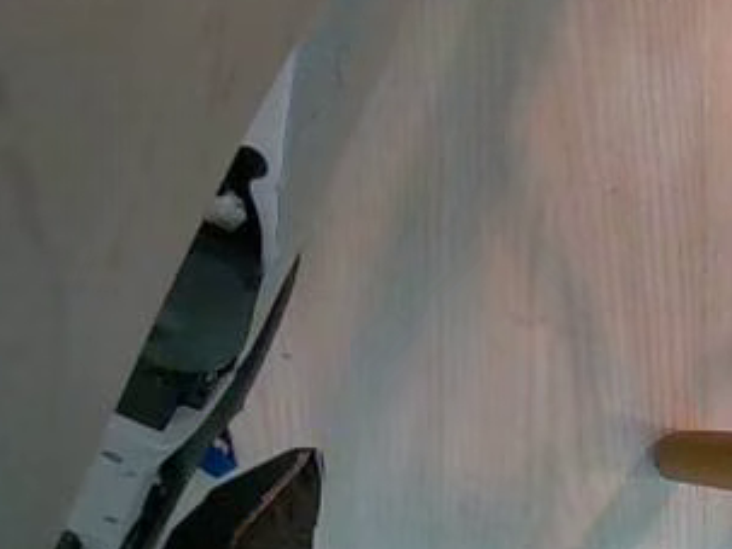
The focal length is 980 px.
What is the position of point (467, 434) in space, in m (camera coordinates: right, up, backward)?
(0.045, -0.070, -0.422)

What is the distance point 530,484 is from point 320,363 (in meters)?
0.109

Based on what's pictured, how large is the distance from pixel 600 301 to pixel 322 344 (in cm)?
12.1

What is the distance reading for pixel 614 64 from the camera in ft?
1.332

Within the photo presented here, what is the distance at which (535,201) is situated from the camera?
1.347 feet

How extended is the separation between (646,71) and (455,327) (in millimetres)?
135

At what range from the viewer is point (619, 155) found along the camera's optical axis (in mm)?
411

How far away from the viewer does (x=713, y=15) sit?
40.6 cm

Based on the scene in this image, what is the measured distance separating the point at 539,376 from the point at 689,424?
0.075 meters

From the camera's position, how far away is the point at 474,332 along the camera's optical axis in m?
0.416

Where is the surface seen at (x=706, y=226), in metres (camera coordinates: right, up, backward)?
(0.150, 0.022, -0.417)

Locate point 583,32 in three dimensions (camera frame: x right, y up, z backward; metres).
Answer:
(0.091, 0.100, -0.403)

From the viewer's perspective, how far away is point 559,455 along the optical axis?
42.7 centimetres

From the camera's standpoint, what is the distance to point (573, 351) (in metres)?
0.420

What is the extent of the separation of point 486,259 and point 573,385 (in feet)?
0.226

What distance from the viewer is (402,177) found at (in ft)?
1.329

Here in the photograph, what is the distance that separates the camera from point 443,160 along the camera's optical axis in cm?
40.6
